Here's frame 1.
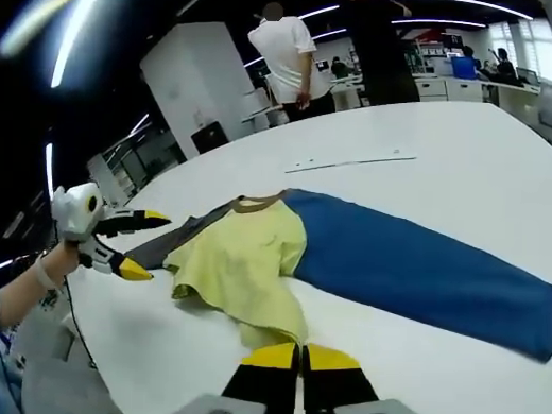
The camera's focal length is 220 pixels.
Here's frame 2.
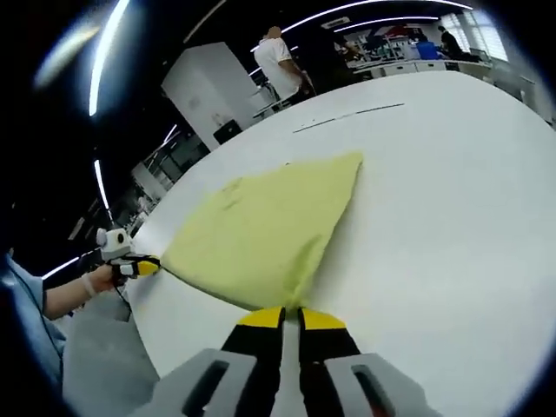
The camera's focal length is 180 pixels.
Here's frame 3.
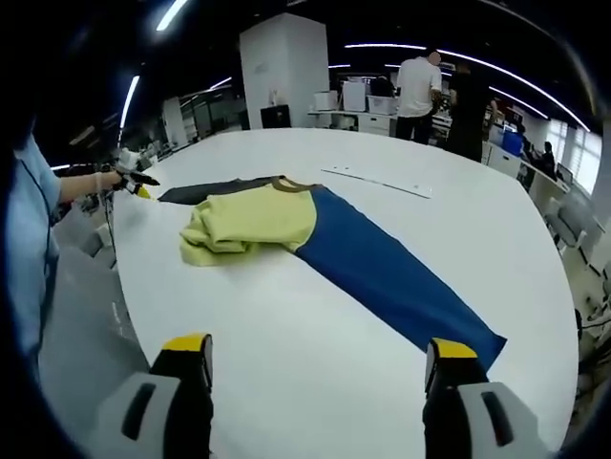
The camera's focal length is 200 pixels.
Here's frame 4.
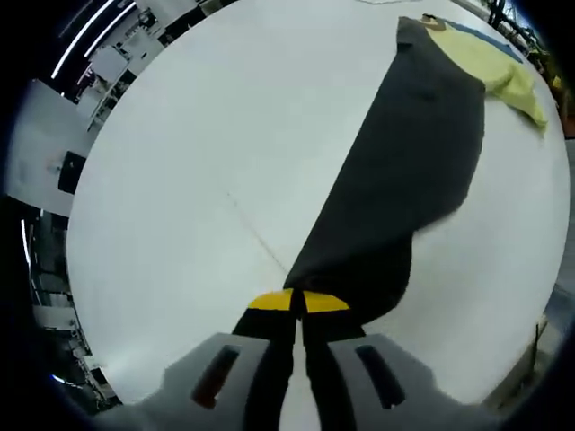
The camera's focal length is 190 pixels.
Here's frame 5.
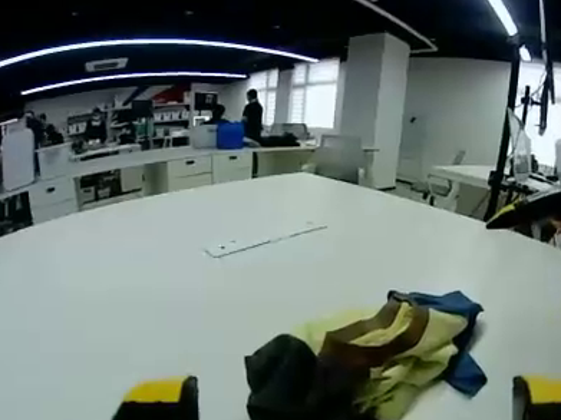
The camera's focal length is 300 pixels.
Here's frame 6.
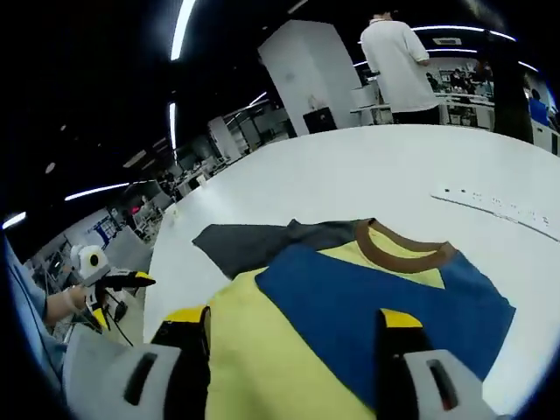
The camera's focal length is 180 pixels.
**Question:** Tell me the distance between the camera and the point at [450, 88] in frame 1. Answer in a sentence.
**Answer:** In camera coordinates, the point at [450, 88] in frame 1 has a depth of 1409 millimeters.

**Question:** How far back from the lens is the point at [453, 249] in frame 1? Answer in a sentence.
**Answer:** Looking through the camera, the point at [453, 249] in frame 1 is about 179 millimeters away.

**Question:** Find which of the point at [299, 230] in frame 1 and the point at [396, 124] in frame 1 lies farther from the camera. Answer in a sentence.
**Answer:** Comparing how far the point at [299, 230] in frame 1 and the point at [396, 124] in frame 1 are from the camera, the farther is the point at [396, 124] in frame 1.

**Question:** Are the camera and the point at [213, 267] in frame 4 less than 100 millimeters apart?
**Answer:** no

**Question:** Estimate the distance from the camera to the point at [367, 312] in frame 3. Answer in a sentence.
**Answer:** Along the camera's viewing axis, the point at [367, 312] in frame 3 is 217 millimeters out.

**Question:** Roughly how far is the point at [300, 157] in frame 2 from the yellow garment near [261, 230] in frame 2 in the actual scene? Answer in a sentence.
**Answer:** The segment joining the point at [300, 157] in frame 2 and the yellow garment near [261, 230] in frame 2 has a length of 172 millimeters.

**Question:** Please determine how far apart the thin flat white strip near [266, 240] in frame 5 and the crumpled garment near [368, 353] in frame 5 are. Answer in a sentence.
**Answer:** From the thin flat white strip near [266, 240] in frame 5 to the crumpled garment near [368, 353] in frame 5 it is 417 millimeters.

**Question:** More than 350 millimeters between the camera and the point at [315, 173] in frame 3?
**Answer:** yes

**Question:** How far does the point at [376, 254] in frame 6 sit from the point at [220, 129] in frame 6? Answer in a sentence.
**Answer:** In the real scene, the point at [220, 129] in frame 6 and the point at [376, 254] in frame 6 are separated by 5751 millimeters, point to point.

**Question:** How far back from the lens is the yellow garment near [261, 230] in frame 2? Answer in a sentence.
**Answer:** Relative to the camera, the yellow garment near [261, 230] in frame 2 sits at a depth of 192 millimeters.

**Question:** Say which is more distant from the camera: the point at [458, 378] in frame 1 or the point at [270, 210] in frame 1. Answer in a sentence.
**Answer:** For the point at [458, 378] in frame 1 versus the point at [270, 210] in frame 1, the deeper object is the point at [270, 210] in frame 1.

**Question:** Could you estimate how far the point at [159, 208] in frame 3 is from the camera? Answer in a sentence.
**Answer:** Along the camera's viewing axis, the point at [159, 208] in frame 3 is 480 millimeters out.

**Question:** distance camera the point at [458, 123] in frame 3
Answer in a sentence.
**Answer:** The depth at the point at [458, 123] in frame 3 is 1214 millimeters.

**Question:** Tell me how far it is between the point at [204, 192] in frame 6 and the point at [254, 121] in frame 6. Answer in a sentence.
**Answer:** In the real scene, the point at [204, 192] in frame 6 and the point at [254, 121] in frame 6 are separated by 4414 millimeters, point to point.

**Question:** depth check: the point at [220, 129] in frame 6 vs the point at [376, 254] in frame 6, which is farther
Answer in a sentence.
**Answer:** Depth comparison of the point at [220, 129] in frame 6 and the point at [376, 254] in frame 6: the farther is the point at [220, 129] in frame 6.

